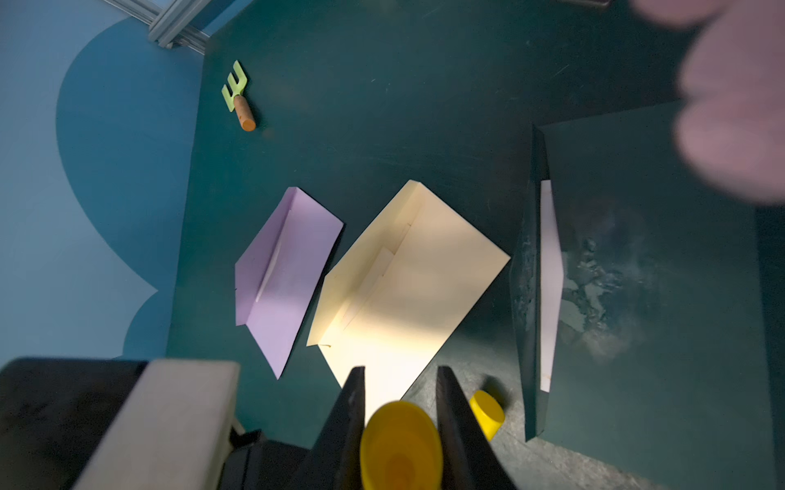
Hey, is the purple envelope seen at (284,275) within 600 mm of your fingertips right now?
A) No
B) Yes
B)
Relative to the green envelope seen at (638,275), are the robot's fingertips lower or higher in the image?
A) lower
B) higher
A)
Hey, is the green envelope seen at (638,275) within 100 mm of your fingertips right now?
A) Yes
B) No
B)
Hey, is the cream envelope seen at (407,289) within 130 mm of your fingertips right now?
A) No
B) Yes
A)
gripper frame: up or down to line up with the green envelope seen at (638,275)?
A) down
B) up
A)
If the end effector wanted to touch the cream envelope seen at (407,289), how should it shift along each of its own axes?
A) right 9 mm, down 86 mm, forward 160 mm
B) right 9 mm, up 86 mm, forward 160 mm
A)
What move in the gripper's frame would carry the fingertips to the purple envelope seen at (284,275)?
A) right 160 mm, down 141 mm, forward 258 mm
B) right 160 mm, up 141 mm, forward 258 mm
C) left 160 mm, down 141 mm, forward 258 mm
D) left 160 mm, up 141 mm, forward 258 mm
C)
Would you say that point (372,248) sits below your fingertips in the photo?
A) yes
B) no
B)
